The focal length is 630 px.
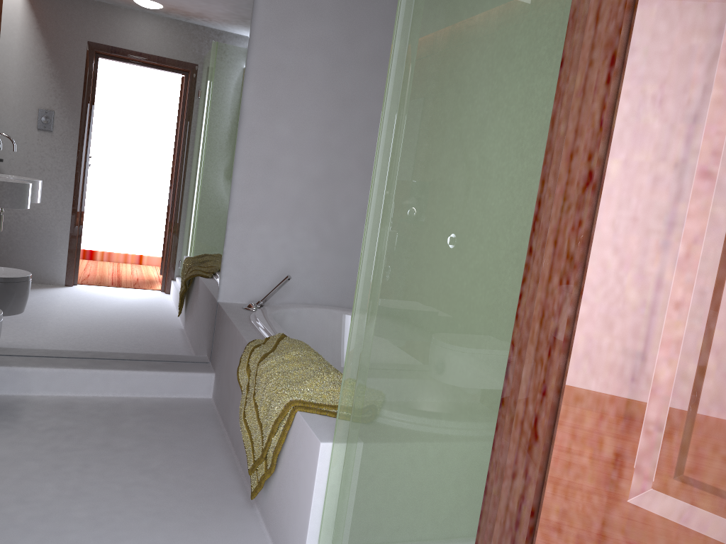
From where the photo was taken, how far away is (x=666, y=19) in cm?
60

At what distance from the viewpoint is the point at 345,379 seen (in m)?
1.58

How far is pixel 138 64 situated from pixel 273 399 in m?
1.82

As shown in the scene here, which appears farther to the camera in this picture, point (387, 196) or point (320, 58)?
point (320, 58)

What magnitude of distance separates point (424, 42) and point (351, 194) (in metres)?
2.01

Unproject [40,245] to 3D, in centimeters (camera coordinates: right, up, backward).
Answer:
(-148, 12, -288)

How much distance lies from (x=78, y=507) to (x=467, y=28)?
1798mm

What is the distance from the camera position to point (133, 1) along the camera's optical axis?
9.37 feet

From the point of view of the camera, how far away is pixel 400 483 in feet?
4.32

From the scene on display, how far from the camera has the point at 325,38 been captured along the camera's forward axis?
322 centimetres

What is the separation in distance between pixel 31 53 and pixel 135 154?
588mm

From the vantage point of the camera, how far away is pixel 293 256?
335 cm

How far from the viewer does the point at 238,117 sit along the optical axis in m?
3.11

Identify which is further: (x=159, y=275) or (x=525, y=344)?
(x=159, y=275)

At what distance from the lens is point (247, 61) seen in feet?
10.2

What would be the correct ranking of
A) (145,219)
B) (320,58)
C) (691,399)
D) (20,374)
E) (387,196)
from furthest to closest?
(320,58), (145,219), (20,374), (387,196), (691,399)

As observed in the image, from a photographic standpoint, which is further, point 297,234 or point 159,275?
point 297,234

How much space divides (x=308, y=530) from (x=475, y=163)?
106cm

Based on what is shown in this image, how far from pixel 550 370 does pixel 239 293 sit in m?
2.69

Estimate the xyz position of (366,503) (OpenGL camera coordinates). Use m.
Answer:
(0.01, -0.54, -1.46)

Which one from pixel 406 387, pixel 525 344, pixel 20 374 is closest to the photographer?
pixel 525 344

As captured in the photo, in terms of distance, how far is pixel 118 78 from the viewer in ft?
9.47

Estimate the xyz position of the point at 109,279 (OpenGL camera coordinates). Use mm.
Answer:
(-1214, -36, -3010)
